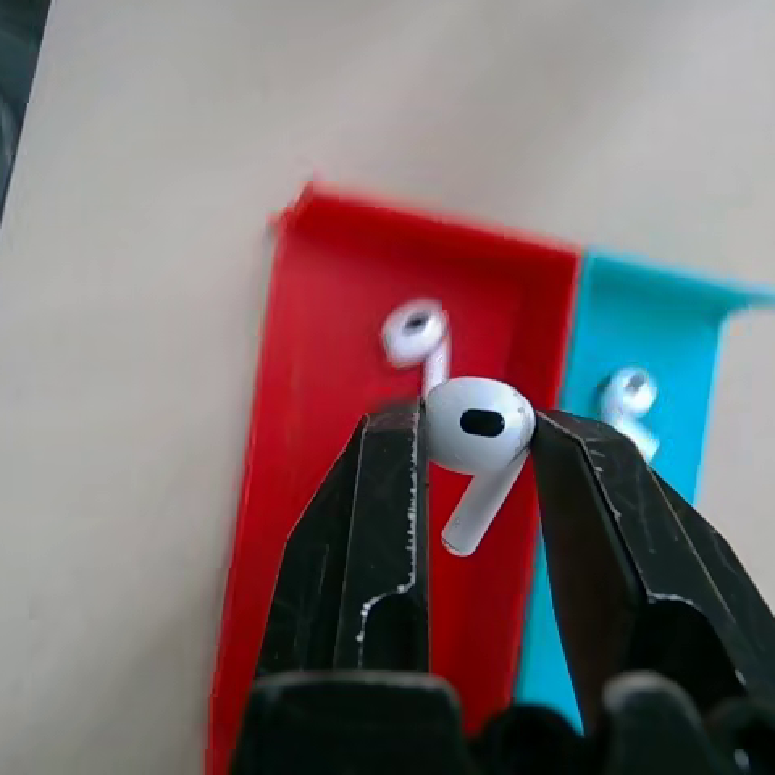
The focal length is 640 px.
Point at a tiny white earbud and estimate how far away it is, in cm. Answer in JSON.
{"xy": [415, 331], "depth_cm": 17.1}
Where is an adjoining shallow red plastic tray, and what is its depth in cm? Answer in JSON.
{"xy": [354, 257], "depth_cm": 17.1}
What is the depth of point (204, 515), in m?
0.165
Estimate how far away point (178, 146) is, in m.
0.159
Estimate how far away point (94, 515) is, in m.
0.157
